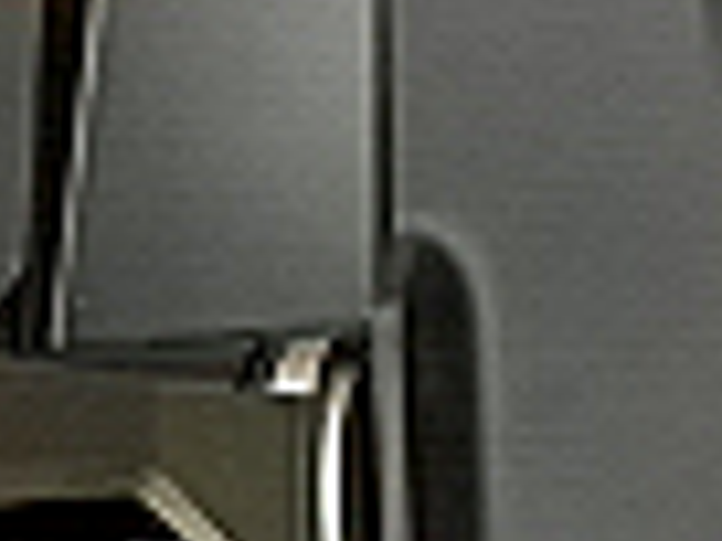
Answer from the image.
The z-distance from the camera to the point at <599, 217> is 41.4 cm.
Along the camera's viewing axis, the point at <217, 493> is 27.8 cm out.
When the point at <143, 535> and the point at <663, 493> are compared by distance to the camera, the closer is the point at <143, 535>.
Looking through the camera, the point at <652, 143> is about 41.9 cm away.
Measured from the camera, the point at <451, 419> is 38.6 cm away.
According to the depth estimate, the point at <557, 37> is 43.8 cm from the camera.
